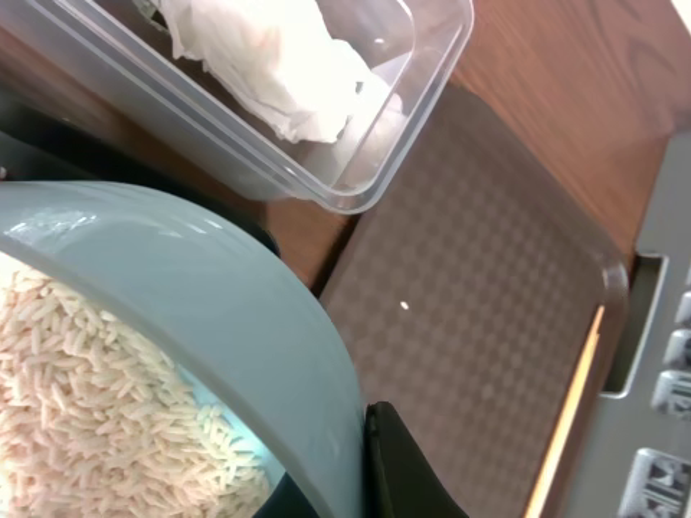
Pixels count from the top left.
[INFO] the spot at (x=364, y=387) range from camera: 30.8 centimeters.
[INFO] distance camera to the bowl seen at (x=195, y=274): 7.3 centimeters.
[INFO] distance from the bowl seen at (x=195, y=274) to the spot at (x=573, y=308): 41.8 centimeters.
[INFO] viewer distance to the spot at (x=39, y=236): 6.3 centimeters.
[INFO] depth reading for the spot at (x=573, y=308): 41.9 centimeters.
[INFO] camera depth of the spot at (x=300, y=384): 7.2 centimeters.
